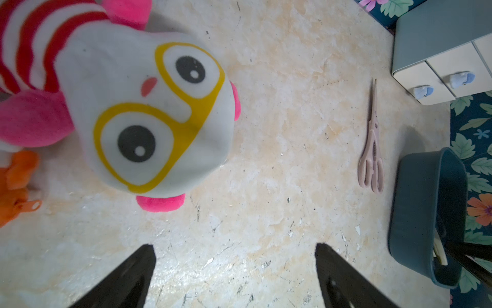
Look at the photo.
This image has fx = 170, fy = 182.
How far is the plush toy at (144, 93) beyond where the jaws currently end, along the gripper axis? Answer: 4.1 cm
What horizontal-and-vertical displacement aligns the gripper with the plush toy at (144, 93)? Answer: 5.4 cm left, 7.3 cm up
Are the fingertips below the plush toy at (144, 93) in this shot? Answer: yes
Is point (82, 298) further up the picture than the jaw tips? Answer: no
